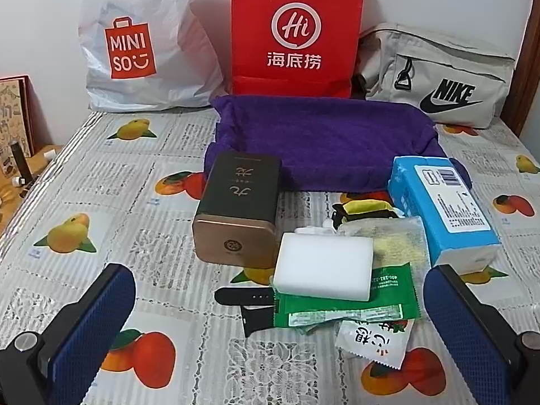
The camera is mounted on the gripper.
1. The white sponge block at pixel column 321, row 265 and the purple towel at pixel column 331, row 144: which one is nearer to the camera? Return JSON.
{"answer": "white sponge block"}
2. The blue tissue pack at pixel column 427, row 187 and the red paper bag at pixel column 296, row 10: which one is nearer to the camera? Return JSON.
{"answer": "blue tissue pack"}
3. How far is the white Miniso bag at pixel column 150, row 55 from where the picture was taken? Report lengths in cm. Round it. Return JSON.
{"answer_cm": 50}
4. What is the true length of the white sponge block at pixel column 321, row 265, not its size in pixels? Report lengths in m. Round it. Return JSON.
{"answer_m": 0.08}
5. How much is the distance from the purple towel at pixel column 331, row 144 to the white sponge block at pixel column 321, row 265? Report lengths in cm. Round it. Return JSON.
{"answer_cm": 30}
